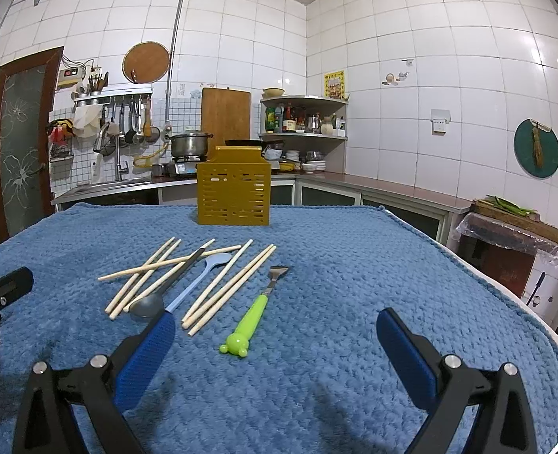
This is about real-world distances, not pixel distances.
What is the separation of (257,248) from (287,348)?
0.718 feet

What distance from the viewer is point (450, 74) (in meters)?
1.068

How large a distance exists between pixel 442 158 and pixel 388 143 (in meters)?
0.454

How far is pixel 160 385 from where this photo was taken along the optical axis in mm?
133

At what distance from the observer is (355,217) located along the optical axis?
608 mm

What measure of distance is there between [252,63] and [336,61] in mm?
763

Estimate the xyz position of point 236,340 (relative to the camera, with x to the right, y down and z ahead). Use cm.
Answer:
(-3.3, 9.0, 17.8)

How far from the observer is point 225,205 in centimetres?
49.2

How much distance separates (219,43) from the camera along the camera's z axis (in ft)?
5.187

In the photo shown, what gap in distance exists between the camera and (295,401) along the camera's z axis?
13.4 centimetres

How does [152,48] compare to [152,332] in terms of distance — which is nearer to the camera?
[152,332]

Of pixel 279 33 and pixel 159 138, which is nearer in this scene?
pixel 159 138

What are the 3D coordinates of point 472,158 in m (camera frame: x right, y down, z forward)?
(1.201, -0.441, 1.118)

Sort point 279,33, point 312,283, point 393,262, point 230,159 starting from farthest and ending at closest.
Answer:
1. point 279,33
2. point 230,159
3. point 393,262
4. point 312,283

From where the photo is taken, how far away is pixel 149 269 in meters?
0.284

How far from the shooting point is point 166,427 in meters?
0.101

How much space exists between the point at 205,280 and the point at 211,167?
26.4 centimetres

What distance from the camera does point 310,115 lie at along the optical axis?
199.1 centimetres

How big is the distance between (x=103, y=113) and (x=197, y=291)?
5.675ft

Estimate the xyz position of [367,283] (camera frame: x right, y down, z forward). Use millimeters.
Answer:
(115, 71, 295)

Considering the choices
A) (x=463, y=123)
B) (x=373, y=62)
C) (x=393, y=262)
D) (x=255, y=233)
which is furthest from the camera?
(x=373, y=62)

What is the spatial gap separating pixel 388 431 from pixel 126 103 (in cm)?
192.6

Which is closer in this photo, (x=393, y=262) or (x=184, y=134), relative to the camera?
(x=393, y=262)
